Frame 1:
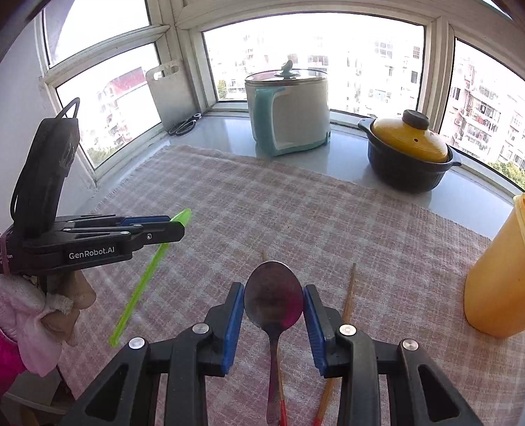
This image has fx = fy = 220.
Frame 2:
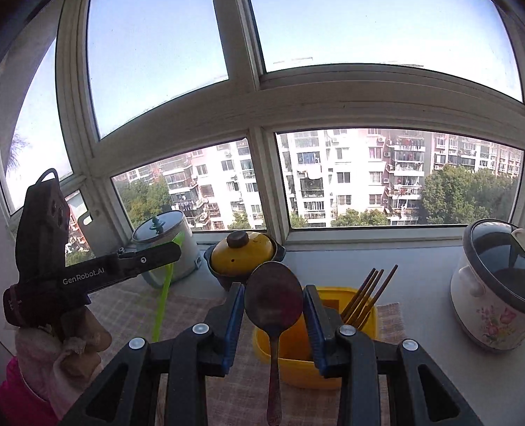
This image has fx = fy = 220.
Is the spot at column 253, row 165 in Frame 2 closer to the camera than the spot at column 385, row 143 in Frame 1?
no
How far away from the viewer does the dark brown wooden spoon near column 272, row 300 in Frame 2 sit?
~11 centimeters
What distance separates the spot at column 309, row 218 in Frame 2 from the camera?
~60 centimeters
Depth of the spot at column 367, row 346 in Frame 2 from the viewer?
~6 centimeters
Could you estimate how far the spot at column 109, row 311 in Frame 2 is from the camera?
~47 centimeters
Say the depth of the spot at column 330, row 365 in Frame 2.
~6 centimeters
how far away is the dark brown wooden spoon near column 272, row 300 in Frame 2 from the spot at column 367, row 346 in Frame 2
~6 centimeters
